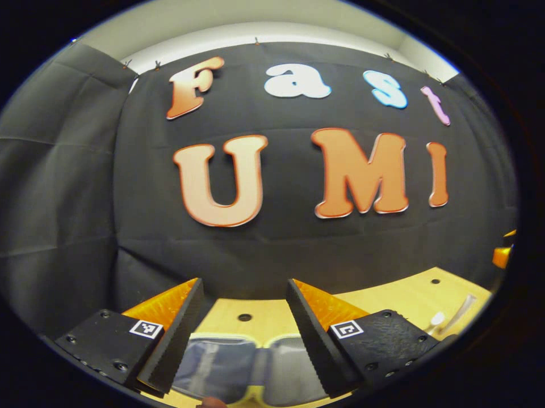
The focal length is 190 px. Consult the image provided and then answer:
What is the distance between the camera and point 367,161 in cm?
55.1

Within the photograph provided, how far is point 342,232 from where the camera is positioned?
0.604 metres

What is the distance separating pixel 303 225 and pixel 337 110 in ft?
1.565

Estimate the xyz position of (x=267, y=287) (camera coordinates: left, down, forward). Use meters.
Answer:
(0.009, 0.378, 0.660)

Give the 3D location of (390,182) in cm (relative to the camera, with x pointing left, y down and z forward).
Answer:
(-43.5, -9.0, 55.6)

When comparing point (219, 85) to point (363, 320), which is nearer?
point (363, 320)

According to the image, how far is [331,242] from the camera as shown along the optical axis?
24.10 inches

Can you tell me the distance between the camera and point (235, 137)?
0.573 metres

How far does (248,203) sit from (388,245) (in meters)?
0.581

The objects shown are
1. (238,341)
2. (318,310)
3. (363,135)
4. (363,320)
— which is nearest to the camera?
(363,320)

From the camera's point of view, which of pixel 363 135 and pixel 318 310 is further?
pixel 363 135

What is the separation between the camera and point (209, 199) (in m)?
0.596

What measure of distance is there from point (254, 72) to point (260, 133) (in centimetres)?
32.9

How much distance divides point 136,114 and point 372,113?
990mm

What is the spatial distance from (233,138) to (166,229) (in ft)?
1.519

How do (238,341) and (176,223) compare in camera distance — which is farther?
(176,223)

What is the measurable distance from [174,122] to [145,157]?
204 mm

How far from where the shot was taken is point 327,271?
0.633m

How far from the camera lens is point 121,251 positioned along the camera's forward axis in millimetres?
569

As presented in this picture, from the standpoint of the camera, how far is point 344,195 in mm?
574

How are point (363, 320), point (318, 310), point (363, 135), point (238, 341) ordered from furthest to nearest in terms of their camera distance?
point (363, 135) → point (238, 341) → point (318, 310) → point (363, 320)

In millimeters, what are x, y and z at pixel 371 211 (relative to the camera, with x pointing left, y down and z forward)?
(-361, 26, 589)

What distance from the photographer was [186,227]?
61.9 cm
